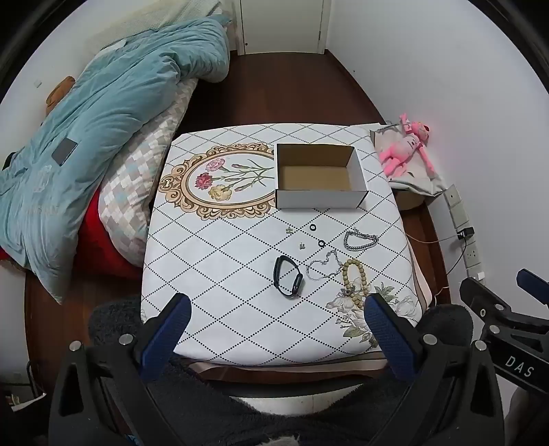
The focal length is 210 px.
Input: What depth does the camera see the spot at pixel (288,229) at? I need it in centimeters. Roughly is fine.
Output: 42 centimetres
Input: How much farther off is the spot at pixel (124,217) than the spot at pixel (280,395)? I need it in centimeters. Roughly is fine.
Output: 10 centimetres
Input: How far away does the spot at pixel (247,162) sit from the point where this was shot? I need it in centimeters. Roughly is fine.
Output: 48 centimetres
